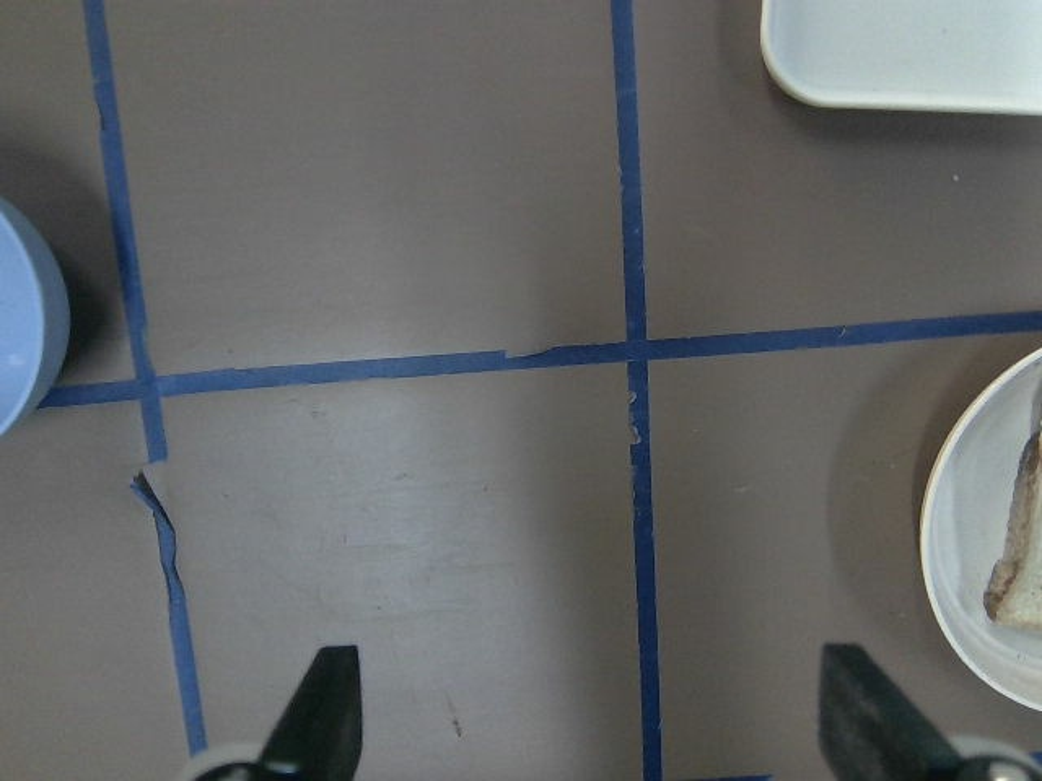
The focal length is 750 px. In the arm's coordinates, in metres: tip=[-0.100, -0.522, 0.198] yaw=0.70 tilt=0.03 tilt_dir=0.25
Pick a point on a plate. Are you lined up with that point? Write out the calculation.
Plate: at (974, 471)
Where the gripper would land: (539, 453)
Error right in the picture ~ 0.213 m
Error up in the picture ~ -0.014 m
Picture right, in the arm's axes = (cos(yaw), sin(yaw)) = (cos(0.70), sin(0.70)) = (0.765, 0.644)
Picture up, in the arm's axes = (-sin(yaw), cos(yaw)) = (-0.644, 0.765)
Move = error right * picture right + error up * picture up = 0.213 * (0.765, 0.644) + (-0.014) * (-0.644, 0.765) = (0.172, 0.126) m
Goal = tip + move = (-0.100, -0.522) + (0.172, 0.126) = (0.072, -0.396) m
Distance to move = sqrt(0.172**2 + 0.126**2) = 0.213 m
Lined up (within 0.02 m)? 0.213 >= 0.02, so no
